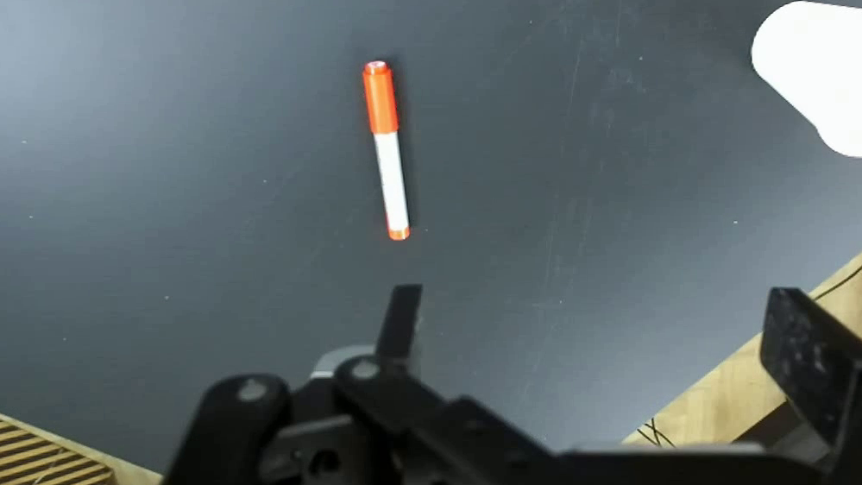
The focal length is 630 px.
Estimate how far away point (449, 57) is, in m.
0.451
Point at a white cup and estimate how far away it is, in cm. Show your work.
Pixel: (861, 64)
Edge pixels: (848, 155), (860, 9)
Apparent size = sqrt((860 - 848)**2 + (155 - 9)**2) = 146 px
Physical size ~ 8.9 cm
Distance = focal length * physical size / apparent size = 630 * 8.9 / 146 = 38.4 cm
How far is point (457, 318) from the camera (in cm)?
57.5
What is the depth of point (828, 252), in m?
0.587
